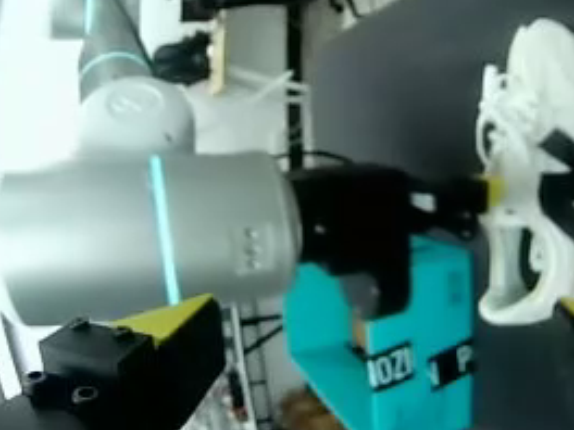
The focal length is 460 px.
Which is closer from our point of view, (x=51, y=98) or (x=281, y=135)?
(x=51, y=98)

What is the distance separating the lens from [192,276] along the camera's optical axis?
247mm

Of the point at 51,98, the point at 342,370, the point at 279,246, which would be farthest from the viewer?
the point at 51,98

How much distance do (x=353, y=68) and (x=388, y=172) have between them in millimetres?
615

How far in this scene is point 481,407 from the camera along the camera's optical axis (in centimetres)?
58.1

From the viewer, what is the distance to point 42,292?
226 mm

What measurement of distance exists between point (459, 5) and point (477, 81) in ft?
0.364

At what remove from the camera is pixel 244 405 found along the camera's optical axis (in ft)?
10.331

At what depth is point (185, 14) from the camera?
2.831 meters

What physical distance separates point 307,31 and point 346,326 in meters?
2.772

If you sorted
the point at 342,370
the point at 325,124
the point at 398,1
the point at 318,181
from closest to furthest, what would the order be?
the point at 318,181
the point at 398,1
the point at 342,370
the point at 325,124

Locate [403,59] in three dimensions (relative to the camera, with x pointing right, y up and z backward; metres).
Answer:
(0.180, 0.244, -0.676)

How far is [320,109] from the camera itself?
1.046 metres

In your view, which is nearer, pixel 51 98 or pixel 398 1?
pixel 398 1

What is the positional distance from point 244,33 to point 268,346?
2.442 m

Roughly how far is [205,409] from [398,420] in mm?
3133

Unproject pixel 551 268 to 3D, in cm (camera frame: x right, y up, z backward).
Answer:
(22.1, -5.3, -34.5)

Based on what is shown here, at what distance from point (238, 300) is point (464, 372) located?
17.74 inches

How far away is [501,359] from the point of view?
530 mm

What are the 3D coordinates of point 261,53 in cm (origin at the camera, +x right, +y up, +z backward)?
(-21.7, 120.3, -331.7)

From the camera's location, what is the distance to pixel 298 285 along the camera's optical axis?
0.933m

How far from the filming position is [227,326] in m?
3.005

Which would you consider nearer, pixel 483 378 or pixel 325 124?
pixel 483 378
